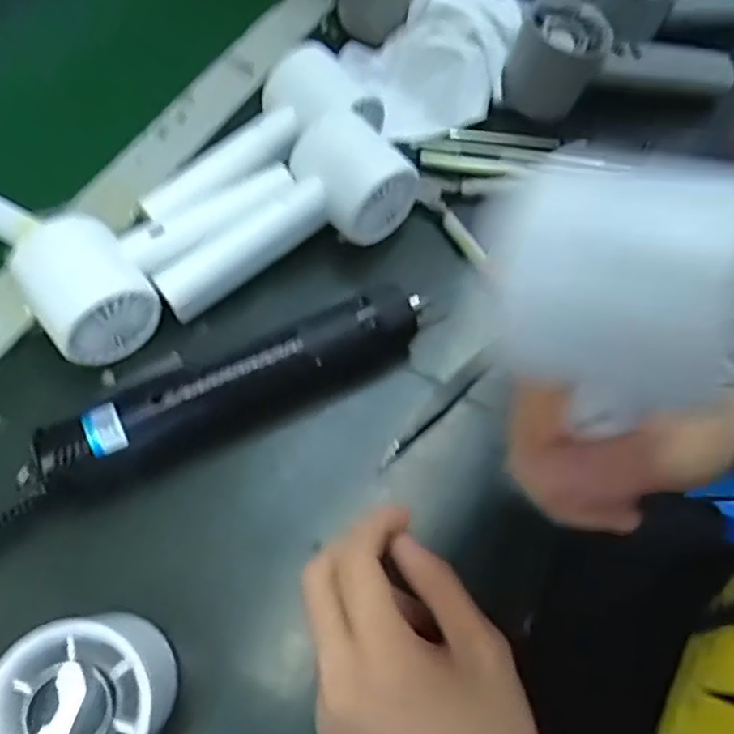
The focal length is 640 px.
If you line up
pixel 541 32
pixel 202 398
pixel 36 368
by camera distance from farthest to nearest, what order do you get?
pixel 541 32, pixel 36 368, pixel 202 398

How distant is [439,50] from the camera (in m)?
0.423

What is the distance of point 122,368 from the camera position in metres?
0.349

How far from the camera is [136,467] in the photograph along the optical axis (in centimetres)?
30.3

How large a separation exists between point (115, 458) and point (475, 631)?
0.175 meters

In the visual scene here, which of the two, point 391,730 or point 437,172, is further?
point 437,172

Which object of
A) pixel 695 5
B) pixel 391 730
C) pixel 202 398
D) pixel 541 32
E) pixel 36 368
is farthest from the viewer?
pixel 695 5

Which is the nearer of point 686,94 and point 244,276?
point 244,276

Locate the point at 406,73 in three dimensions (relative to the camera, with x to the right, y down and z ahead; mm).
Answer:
(27, -200, 434)

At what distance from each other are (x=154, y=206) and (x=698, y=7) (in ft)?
1.307

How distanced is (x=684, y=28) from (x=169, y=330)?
0.404m

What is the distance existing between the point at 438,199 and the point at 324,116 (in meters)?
0.085

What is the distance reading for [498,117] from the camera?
1.424ft

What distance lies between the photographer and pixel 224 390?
12.22 inches

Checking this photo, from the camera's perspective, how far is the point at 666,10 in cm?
42.5

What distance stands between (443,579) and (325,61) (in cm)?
31.6

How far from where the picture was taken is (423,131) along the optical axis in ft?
1.441

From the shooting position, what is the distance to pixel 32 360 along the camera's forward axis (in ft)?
1.147

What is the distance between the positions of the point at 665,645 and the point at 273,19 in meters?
0.501

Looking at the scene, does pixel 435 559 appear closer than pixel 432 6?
Yes

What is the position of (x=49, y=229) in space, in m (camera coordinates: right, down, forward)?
(-0.165, -0.071, 0.330)

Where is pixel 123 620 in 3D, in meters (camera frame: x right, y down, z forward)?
(-0.106, 0.110, 0.278)

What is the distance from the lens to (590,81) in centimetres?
40.8
